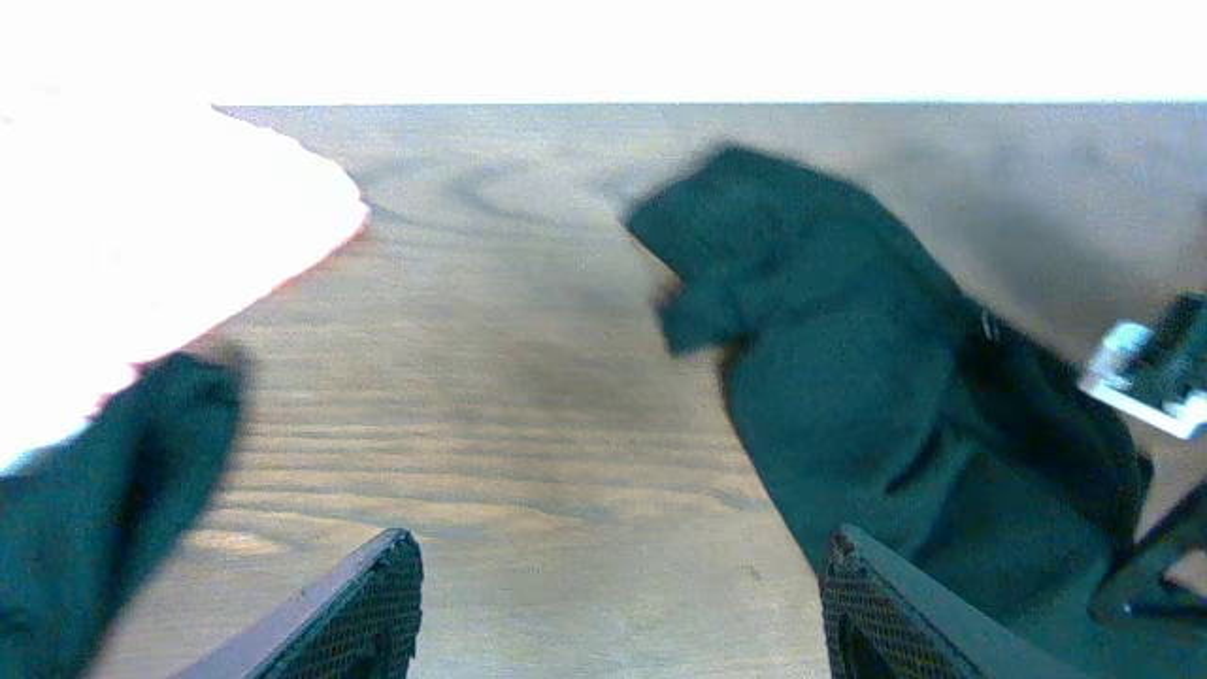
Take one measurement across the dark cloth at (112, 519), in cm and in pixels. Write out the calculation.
Real size ≈ 7.4 cm
Opposite edges: (36, 463), (163, 557)
Size in pixels = sqrt((163 - 36)^2 + (557 - 463)^2) = 158 px
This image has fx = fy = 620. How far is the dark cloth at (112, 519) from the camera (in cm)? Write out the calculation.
Distance = focal length * real size / size in pixels = 620 * 7.4 / 158 = 29.0 cm
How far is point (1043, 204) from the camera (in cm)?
50.1
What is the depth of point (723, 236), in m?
0.441
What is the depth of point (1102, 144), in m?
0.542
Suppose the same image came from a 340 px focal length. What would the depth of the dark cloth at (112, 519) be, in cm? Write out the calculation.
Distance = focal length * real size / size in pixels = 340 * 7.4 / 158 = 15.9 cm
